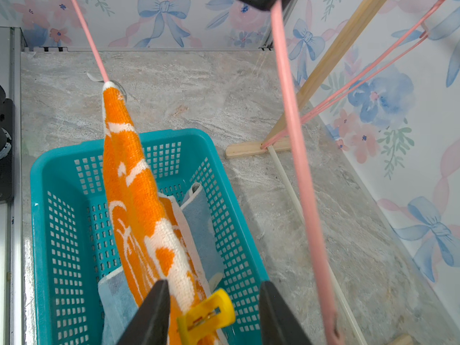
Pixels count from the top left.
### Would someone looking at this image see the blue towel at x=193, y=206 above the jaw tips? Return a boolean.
True.

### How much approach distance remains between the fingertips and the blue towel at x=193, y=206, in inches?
Close to 9.9 in.

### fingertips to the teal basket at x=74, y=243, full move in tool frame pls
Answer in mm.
The gripper should go 219 mm left, 182 mm down and 201 mm forward.

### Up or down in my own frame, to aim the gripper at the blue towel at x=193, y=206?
In gripper coordinates, pointing straight at the blue towel at x=193, y=206 requires the gripper to move down.

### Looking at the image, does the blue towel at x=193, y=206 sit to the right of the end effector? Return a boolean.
false

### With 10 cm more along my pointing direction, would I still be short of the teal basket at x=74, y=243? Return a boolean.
true

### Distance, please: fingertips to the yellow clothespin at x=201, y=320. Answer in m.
0.012 m away.

